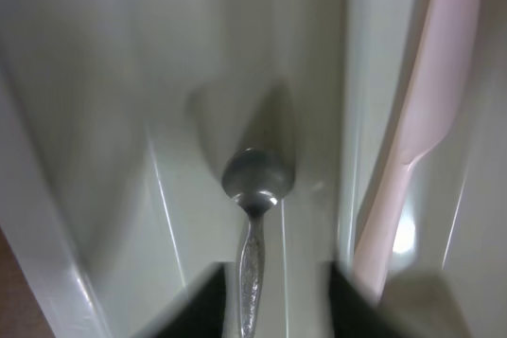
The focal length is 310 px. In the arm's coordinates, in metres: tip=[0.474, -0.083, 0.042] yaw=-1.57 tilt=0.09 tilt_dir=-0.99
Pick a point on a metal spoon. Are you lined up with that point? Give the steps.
Metal spoon: pixel (256, 176)
Going straight down, the gripper lands at: (271, 215)
Offset right in the image ≈ -0.006 m
Offset up in the image ≈ 0.017 m
Image right, in the arm's axes = (cos(yaw), sin(yaw)) = (cos(-1.57), sin(-1.57)) = (0.001, -1.000)
Image up, in the arm's axes = (-sin(yaw), cos(yaw)) = (1.000, 0.001)
Move = offset right * image right + offset up * image up = -0.006 * (0.001, -1.000) + 0.017 * (1.000, 0.001) = (0.017, 0.006) m
New position = tip + move = (0.474, -0.083) + (0.017, 0.006) = (0.491, -0.077) m
Length of the move = sqrt(0.017^2 + 0.006^2) = 0.018 m
Lined up (within 0.02 m)? 0.018 < 0.02, so yes
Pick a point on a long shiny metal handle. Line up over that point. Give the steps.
Long shiny metal handle: pixel (253, 251)
Going straight down, the gripper lands at: (271, 215)
Offset right in the image ≈ -0.008 m
Offset up in the image ≈ -0.026 m
Image right, in the arm's axes = (cos(yaw), sin(yaw)) = (cos(-1.57), sin(-1.57)) = (0.001, -1.000)
Image up, in the arm's axes = (-sin(yaw), cos(yaw)) = (1.000, 0.001)
Move = offset right * image right + offset up * image up = -0.008 * (0.001, -1.000) + (-0.026) * (1.000, 0.001) = (-0.026, 0.008) m
New position = tip + move = (0.474, -0.083) + (-0.026, 0.008) = (0.448, -0.075) m
Length of the move = sqrt((-0.026)^2 + 0.008^2) = 0.027 m
Lined up to begin with (within 0.02 m)? 0.027 >= 0.02, so no
